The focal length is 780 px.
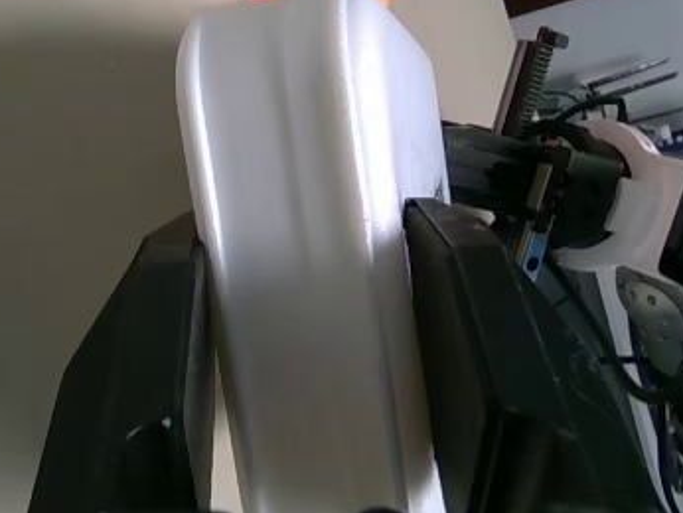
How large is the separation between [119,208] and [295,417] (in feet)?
0.234

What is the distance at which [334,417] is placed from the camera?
4.25 inches

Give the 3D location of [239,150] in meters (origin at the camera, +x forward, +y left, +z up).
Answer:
(0.103, 0.014, 0.014)

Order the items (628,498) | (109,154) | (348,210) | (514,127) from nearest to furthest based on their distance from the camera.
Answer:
(628,498) < (348,210) < (109,154) < (514,127)

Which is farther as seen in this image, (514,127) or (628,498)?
(514,127)

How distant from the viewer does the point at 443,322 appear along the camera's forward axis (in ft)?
0.325

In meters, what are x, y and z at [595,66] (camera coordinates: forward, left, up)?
(2.285, -0.720, 0.547)

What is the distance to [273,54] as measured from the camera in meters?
0.101

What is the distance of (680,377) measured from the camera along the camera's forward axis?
1.430 feet

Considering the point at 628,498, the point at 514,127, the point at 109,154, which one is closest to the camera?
the point at 628,498

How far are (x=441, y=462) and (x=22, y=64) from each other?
10.0cm

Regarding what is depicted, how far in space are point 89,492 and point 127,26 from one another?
12.8cm

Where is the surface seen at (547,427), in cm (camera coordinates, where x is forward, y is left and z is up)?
(7.9, -2.0, -1.6)

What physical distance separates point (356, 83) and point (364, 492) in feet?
0.180

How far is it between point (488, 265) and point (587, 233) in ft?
0.828

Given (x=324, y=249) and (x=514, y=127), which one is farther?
(x=514, y=127)

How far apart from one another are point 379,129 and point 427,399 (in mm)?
38

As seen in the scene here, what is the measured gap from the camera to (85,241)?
14.7cm

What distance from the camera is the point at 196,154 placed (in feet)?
0.343

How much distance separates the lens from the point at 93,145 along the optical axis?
15.4cm

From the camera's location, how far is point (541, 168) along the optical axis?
1.056 feet

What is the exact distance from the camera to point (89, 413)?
0.080 meters

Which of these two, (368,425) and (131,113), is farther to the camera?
(131,113)
